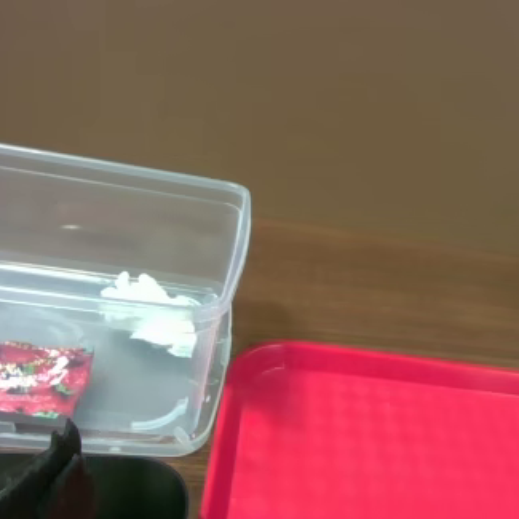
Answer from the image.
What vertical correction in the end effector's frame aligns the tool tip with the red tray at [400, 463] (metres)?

down: 0.170 metres

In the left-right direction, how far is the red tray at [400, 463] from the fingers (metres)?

right: 0.038 metres

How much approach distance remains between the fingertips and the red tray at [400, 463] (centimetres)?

17.3 centimetres

